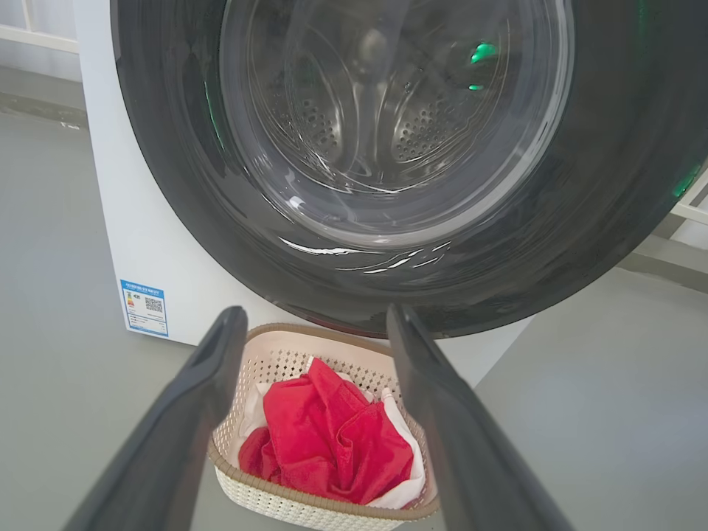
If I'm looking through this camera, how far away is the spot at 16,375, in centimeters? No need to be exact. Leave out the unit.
51
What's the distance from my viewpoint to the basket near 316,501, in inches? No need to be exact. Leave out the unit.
14
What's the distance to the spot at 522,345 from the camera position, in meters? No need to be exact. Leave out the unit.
0.86
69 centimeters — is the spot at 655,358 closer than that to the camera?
No
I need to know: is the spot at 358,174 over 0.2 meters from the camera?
Yes
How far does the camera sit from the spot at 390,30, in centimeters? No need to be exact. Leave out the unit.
36
